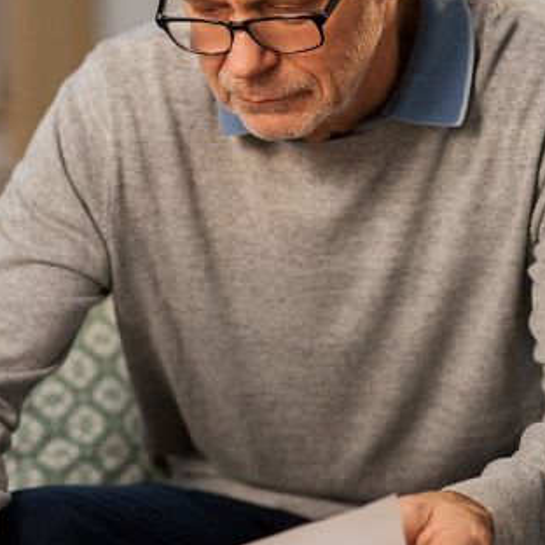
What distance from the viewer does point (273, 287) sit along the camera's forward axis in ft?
5.85

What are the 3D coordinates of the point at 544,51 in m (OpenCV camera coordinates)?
(0.24, -0.19, 1.76)

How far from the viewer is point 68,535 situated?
5.34ft

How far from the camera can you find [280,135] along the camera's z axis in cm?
164

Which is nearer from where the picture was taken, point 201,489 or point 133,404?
point 201,489

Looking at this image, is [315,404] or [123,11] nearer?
[315,404]

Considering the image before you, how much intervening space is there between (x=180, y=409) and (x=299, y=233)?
0.72 feet

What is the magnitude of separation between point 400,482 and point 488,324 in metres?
0.17

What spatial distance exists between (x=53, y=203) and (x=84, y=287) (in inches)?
3.1

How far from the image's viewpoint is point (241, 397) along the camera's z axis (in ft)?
5.96

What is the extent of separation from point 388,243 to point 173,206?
7.7 inches

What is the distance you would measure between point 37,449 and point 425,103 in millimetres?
732

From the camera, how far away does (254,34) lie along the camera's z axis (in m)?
1.58

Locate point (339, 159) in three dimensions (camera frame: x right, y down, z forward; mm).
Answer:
(58, -98, 1766)

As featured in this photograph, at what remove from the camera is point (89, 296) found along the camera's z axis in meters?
1.79

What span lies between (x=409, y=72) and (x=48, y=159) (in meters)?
0.33

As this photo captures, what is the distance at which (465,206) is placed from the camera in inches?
68.5

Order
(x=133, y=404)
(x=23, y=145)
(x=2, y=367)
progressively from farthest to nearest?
(x=23, y=145)
(x=133, y=404)
(x=2, y=367)

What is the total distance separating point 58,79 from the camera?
4482mm

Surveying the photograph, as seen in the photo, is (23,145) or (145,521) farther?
(23,145)

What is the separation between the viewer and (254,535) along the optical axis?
1825 mm

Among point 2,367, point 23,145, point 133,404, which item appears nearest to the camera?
point 2,367

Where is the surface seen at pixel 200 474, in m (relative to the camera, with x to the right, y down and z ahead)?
(-0.07, 0.19, 1.92)
